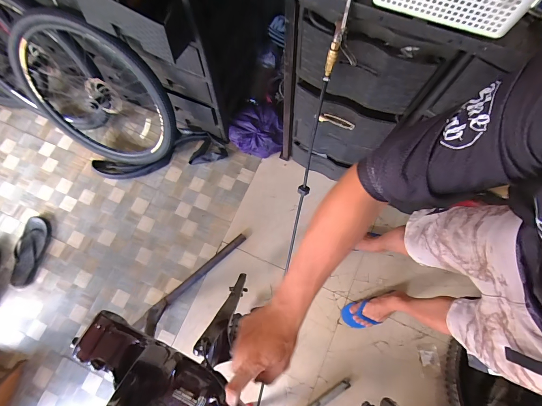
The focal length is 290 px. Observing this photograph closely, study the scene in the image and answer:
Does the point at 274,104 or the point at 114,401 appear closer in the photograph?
the point at 114,401

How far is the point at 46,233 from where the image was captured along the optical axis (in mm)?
1319

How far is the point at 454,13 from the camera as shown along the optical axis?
1.514ft

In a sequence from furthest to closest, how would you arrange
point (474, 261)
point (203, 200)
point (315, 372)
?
point (203, 200), point (315, 372), point (474, 261)

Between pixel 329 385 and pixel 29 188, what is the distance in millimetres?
1644

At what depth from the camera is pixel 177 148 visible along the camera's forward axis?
4.719 ft

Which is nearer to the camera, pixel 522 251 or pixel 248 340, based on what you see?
pixel 248 340

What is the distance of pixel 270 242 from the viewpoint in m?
1.296

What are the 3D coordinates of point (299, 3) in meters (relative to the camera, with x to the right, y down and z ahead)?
(0.059, -0.419, 0.596)

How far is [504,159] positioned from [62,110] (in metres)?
1.728

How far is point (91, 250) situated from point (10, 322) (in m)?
0.437

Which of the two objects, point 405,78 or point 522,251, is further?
point 405,78

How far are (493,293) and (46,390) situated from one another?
5.239ft

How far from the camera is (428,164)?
29.9 centimetres

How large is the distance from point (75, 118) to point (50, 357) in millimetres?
1075

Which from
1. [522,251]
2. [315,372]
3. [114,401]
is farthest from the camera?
[315,372]

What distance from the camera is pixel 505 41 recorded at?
496mm

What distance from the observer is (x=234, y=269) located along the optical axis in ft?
4.121

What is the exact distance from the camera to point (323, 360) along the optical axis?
3.826ft

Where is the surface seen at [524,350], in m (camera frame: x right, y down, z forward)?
(0.441, 0.257, 0.495)

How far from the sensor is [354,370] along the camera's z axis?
3.754ft

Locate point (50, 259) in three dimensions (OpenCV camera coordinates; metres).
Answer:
(-1.006, 0.256, 1.298)

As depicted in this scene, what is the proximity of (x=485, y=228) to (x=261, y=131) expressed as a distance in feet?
3.065
